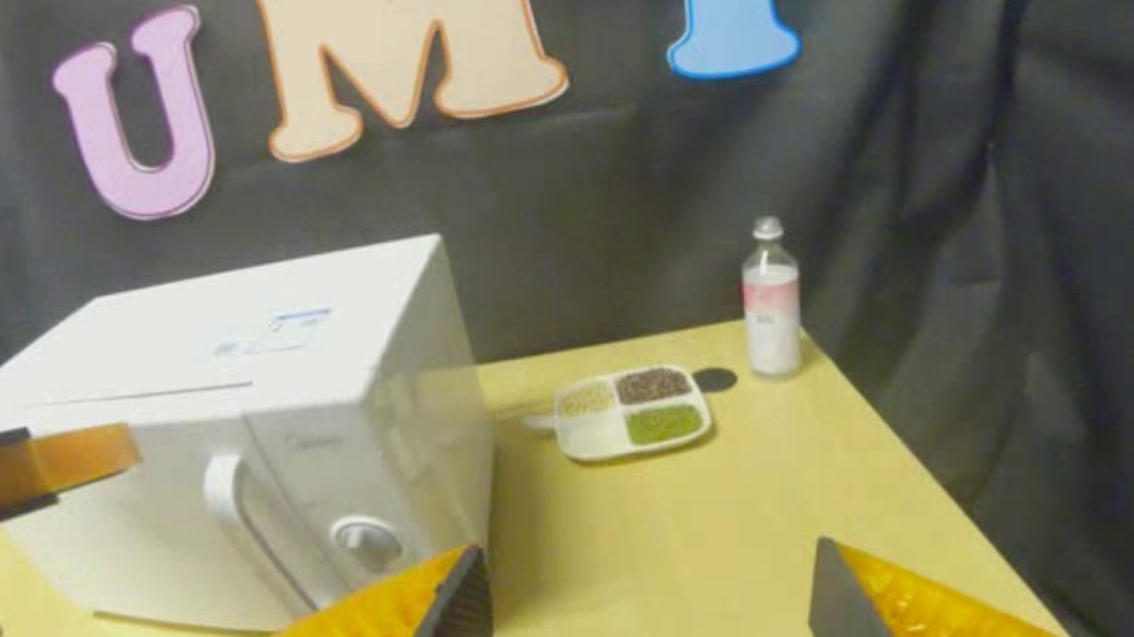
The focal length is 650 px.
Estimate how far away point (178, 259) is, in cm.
71.7
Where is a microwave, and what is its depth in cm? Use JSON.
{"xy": [286, 371], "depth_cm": 33.3}
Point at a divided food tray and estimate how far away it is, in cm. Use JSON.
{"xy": [635, 411], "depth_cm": 67.5}
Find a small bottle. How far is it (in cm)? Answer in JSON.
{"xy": [771, 276], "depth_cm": 66.4}
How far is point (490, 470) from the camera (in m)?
0.581
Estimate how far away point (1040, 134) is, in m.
0.708
